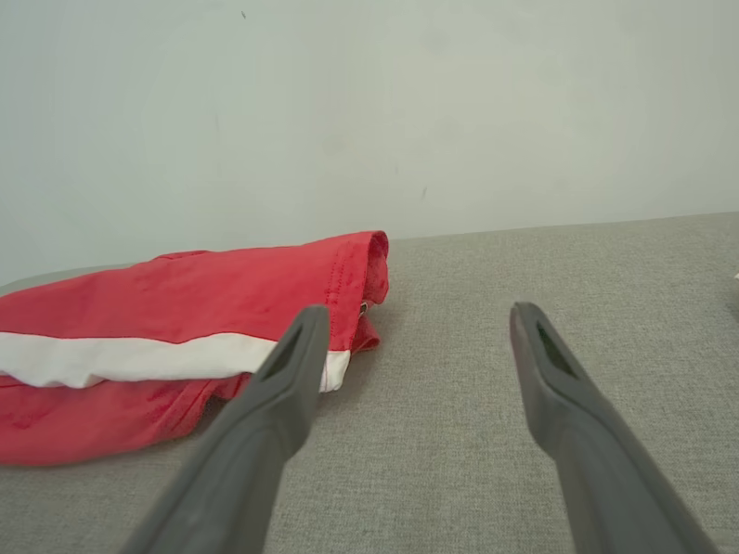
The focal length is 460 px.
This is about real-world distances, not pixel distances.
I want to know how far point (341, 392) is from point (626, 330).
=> ~17.6 cm
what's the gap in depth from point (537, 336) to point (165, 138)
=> ~60.1 cm
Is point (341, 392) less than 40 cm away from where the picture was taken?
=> yes
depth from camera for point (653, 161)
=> ~52.7 cm
